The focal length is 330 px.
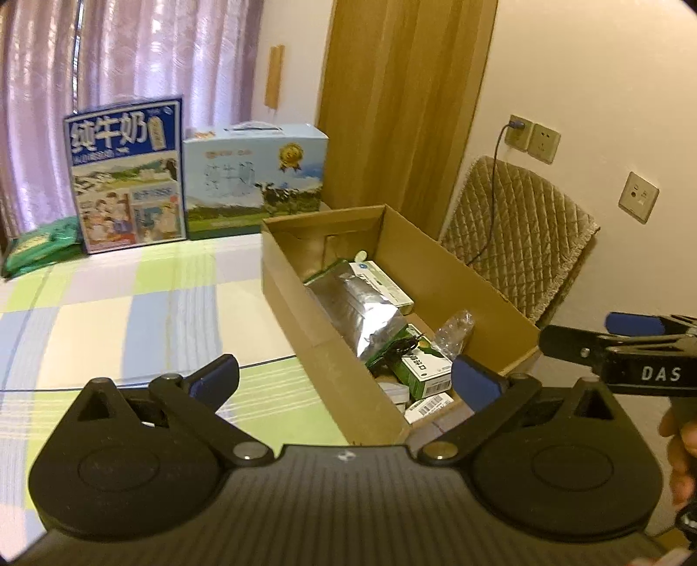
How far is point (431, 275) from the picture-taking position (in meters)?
0.463

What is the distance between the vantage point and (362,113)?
71.5 cm

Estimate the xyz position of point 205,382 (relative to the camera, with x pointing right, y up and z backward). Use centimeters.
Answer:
(-4.9, -3.6, -10.1)

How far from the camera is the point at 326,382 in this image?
13.08 inches

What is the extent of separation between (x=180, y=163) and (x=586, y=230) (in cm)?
82.8

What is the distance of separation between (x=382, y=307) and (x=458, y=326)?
0.100 m

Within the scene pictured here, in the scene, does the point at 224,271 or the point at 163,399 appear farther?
the point at 224,271

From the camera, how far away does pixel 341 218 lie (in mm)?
488

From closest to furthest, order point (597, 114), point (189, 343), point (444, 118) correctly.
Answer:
1. point (189, 343)
2. point (597, 114)
3. point (444, 118)

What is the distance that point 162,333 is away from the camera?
398mm

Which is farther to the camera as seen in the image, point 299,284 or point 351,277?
point 351,277

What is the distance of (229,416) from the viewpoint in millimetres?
326

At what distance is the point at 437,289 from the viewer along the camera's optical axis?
0.458 m

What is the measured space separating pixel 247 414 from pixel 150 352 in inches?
6.40

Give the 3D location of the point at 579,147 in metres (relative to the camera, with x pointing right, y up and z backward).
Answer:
(0.561, 0.316, -0.588)

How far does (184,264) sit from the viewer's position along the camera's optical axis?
524 mm

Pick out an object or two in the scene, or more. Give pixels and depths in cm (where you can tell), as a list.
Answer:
- crumpled clear plastic bag [455,328]
- green-and-white box [424,370]: 35.2 cm
- silver foil bag [361,309]: 42.1 cm
- green packet [39,248]
- open cardboard box [457,277]: 41.8 cm
- checked tablecloth [130,314]: 41.2 cm

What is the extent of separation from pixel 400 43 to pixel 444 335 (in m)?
0.688
